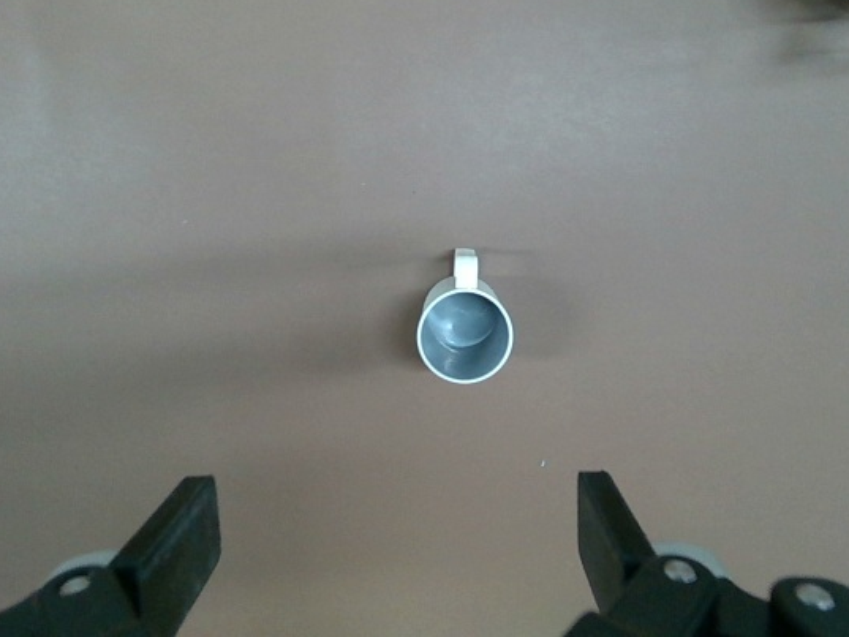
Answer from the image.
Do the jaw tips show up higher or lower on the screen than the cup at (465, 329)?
lower

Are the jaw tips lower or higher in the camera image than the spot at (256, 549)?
higher

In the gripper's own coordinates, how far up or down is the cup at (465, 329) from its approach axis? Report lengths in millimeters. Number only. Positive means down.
59

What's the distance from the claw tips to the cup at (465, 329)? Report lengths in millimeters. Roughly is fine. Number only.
441

